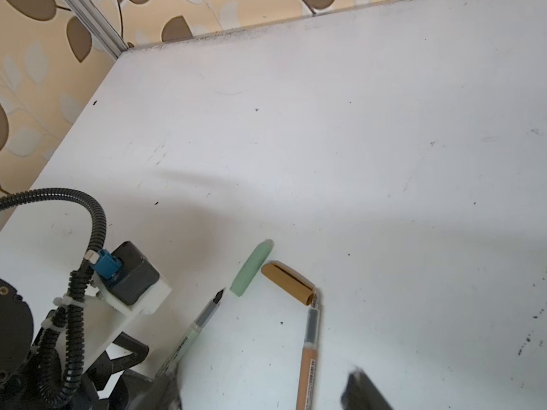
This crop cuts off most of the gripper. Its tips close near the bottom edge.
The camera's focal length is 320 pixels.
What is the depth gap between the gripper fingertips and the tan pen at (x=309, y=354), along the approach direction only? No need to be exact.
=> To be level with the tan pen, the gripper must still advance 12 cm.
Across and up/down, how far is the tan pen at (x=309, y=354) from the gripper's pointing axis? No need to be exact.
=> To center the tan pen at (x=309, y=354) on the tool axis, the gripper moves 4 cm to the right and 13 cm down.
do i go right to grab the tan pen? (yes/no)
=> Yes.
